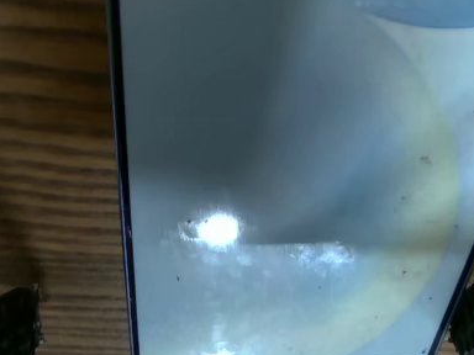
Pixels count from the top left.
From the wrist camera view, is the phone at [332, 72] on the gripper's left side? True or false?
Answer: false
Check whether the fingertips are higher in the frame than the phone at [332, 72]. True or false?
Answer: false
